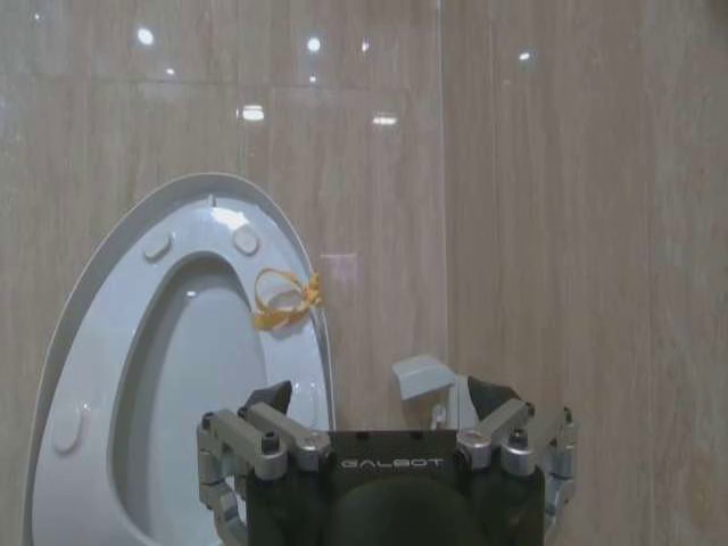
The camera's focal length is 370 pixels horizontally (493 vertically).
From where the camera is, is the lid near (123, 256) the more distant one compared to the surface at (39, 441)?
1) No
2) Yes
2

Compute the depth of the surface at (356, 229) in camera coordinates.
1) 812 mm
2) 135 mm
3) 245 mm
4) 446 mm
1

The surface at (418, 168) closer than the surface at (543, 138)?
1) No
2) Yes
1

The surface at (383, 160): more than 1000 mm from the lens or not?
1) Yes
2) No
2

